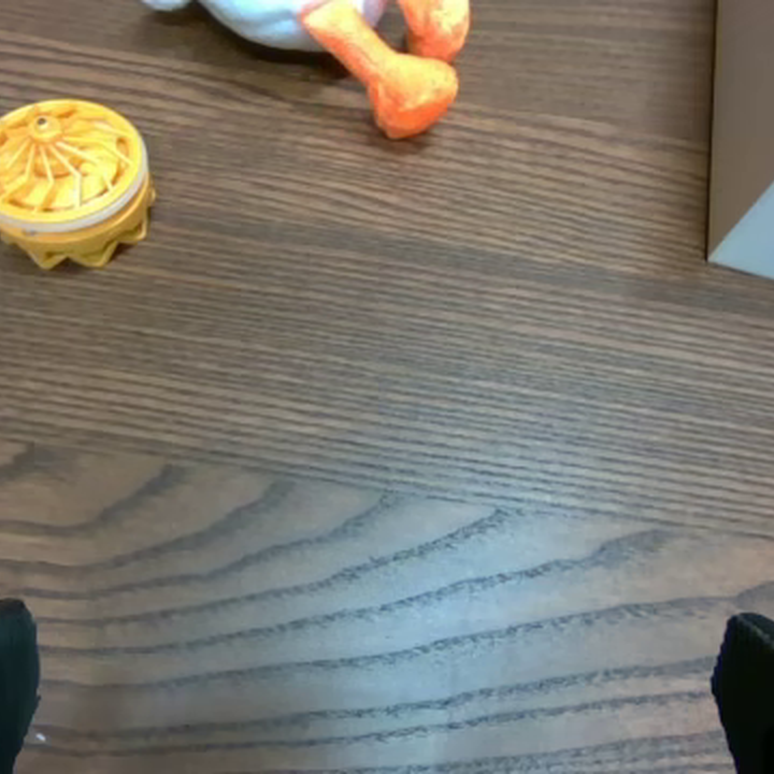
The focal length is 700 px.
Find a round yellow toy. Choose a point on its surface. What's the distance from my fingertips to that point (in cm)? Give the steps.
Where the fingertips would meet: at (374, 636), depth ≈ 9.5 cm
Round yellow toy: at (61, 183), depth ≈ 20.2 cm
Ahead = object depth − fingertip depth = 20.2 − 9.5 = 10.7 cm
Right of the fingertips ≈ -9.2 cm
Down from the fingertips ≈ -9.3 cm
Total distance = √(ahead² + right² + down²) = √(10.7² + (-9.2)² + (-9.3)²) = 16.9 cm
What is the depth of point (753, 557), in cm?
20.3
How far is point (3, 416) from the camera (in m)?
0.195
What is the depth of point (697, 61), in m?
0.301
